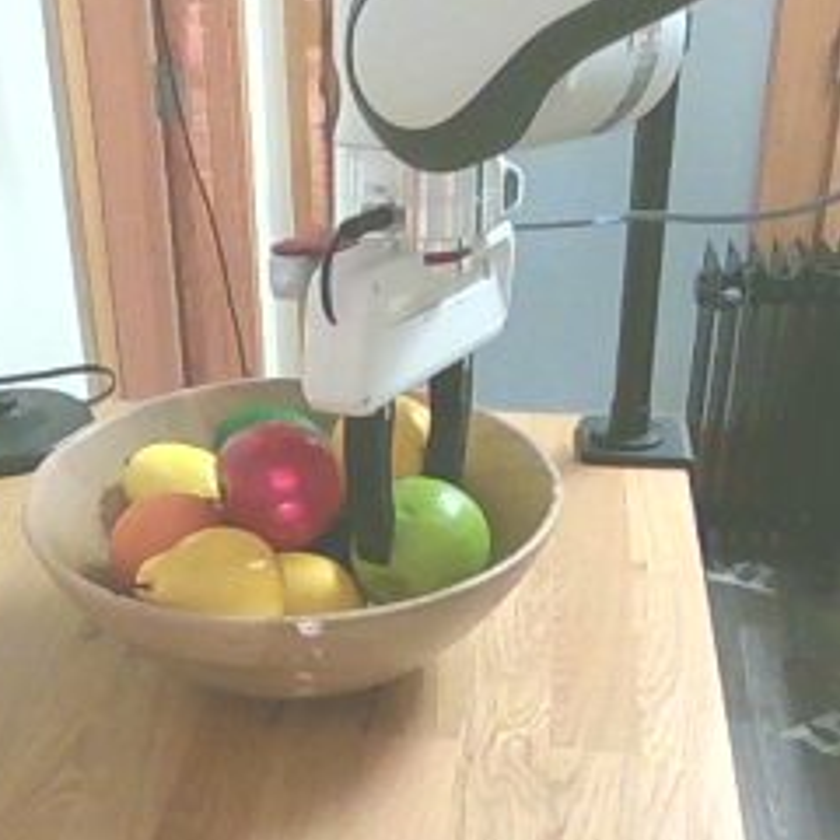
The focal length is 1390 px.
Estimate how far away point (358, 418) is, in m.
0.727
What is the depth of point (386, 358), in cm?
69.8
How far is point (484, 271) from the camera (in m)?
0.797
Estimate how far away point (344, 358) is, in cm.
67.9
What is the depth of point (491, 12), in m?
0.540
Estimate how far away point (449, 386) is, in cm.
80.9
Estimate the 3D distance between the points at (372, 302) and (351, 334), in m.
0.018
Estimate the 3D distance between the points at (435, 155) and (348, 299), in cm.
10.2
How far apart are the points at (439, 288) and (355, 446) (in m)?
0.097
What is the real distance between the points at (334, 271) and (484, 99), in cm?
13.1
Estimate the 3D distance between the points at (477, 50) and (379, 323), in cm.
16.4
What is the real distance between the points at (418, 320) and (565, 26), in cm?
21.4
